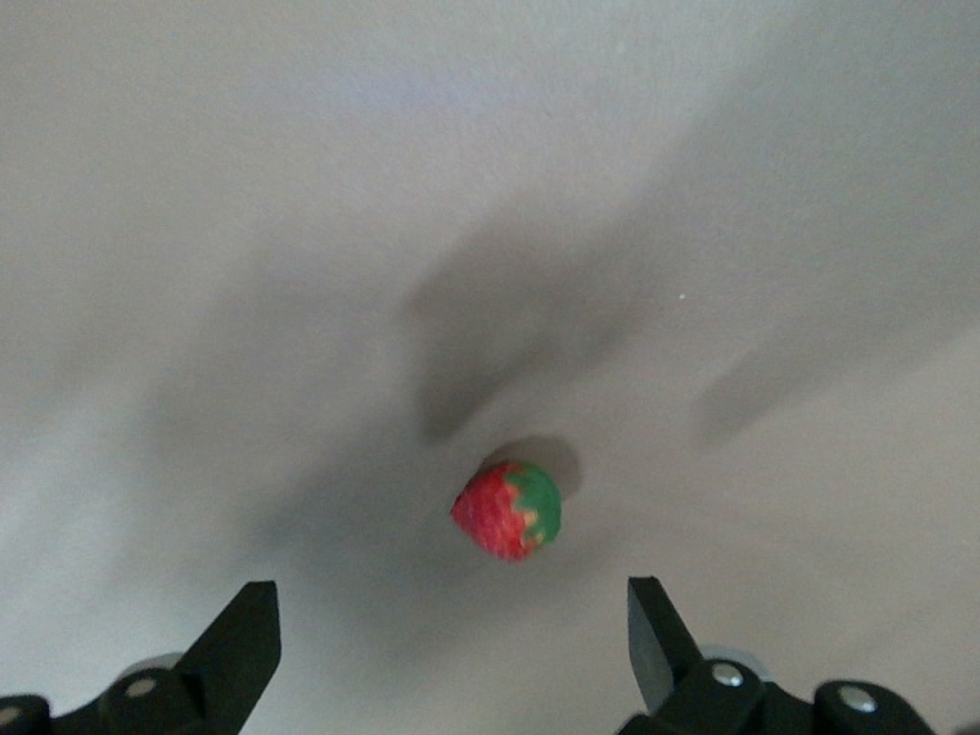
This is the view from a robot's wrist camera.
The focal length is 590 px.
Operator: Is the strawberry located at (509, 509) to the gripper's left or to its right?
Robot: Right.
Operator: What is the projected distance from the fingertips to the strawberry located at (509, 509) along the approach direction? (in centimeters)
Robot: 3 cm.
